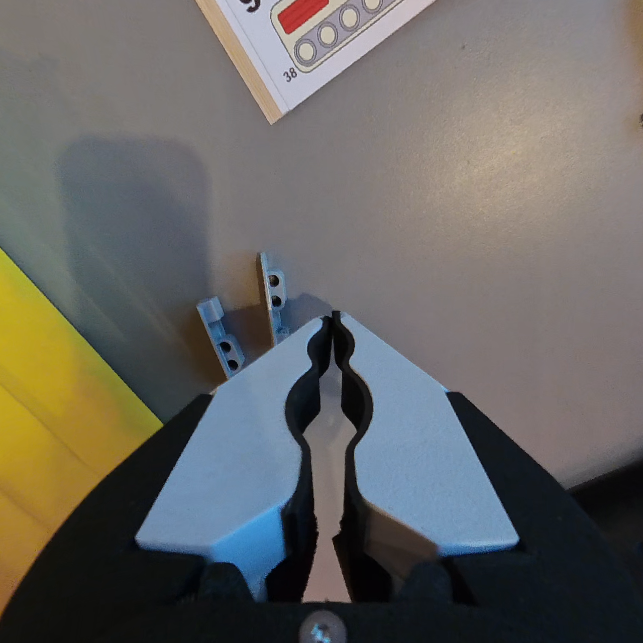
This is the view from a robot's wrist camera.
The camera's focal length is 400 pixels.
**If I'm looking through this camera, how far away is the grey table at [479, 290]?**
16.1 cm.

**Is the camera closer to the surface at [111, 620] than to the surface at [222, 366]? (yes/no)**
Yes.

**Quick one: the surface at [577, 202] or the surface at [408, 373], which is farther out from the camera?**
The surface at [577, 202] is the farther one.

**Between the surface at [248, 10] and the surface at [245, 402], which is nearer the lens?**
That would be the surface at [245, 402].

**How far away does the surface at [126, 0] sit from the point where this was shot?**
The depth is 13.7 cm.

